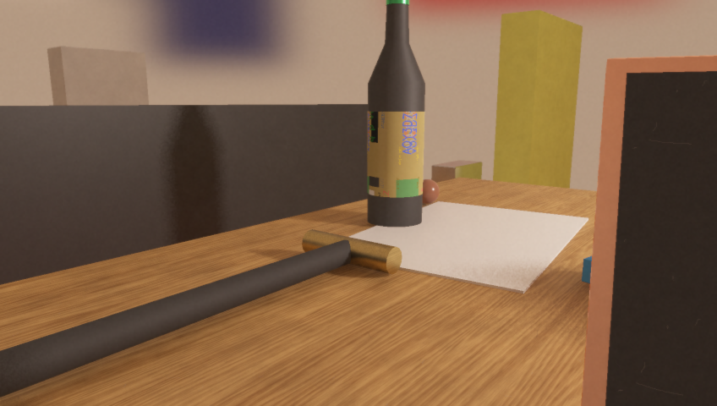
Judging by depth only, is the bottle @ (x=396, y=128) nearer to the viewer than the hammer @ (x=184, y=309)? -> nope
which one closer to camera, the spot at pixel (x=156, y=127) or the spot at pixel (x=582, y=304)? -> the spot at pixel (x=582, y=304)
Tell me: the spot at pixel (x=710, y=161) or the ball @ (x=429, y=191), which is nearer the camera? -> the spot at pixel (x=710, y=161)
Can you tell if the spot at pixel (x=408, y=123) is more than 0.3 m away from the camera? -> yep
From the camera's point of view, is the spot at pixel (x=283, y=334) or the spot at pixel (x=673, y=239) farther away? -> the spot at pixel (x=283, y=334)
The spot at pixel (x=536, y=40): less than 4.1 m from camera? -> yep
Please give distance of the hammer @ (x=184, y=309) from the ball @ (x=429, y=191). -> about 0.515 m
